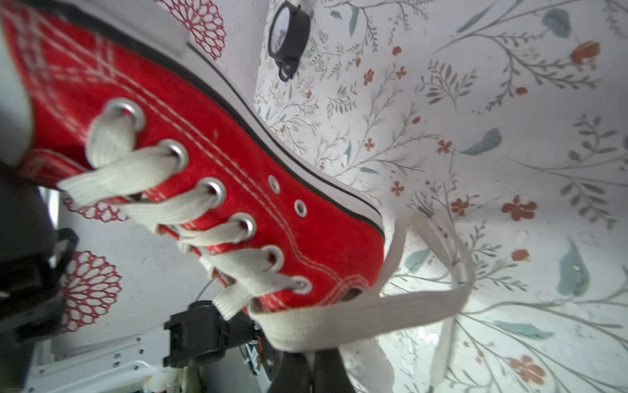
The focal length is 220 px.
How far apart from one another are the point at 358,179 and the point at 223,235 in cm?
21.3

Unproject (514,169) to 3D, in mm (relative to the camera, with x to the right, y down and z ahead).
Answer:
(142, -15, 153)

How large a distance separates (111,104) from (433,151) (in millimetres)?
216

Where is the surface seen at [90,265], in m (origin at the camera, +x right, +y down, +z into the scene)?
(-0.527, 0.162, 0.523)

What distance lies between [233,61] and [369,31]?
445 mm

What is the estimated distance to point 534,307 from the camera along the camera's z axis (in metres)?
0.140

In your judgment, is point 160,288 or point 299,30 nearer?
point 299,30

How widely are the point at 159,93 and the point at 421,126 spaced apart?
0.210m

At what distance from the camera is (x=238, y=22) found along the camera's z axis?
0.572 m

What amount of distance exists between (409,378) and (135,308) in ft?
2.324

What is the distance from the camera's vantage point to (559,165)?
13.7cm

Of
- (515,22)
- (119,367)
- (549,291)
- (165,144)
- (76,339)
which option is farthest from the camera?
(76,339)

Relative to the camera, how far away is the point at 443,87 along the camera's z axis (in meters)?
0.196

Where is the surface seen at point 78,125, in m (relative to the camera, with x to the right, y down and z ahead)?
(-0.064, -0.017, 0.060)

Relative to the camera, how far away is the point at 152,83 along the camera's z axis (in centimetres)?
6.6

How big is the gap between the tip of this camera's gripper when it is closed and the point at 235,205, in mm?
57

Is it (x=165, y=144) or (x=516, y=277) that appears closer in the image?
(x=165, y=144)

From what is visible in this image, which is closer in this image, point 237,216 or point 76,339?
point 237,216

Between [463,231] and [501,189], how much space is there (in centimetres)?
3.8

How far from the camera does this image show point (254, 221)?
79mm

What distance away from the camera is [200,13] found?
0.526 m

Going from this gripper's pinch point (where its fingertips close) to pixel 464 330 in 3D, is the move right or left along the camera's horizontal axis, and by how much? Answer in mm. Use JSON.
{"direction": "right", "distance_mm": 117}

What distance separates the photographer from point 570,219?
0.431 feet

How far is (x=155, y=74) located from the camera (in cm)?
6.7

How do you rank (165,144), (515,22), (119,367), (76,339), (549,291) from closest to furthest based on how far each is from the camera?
(165,144), (549,291), (515,22), (119,367), (76,339)

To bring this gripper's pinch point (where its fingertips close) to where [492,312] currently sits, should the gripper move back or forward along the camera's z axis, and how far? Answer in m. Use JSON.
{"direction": "forward", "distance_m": 0.061}

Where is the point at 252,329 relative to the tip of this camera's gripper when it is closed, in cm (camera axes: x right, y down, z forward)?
(-11.3, 19.1, 32.1)
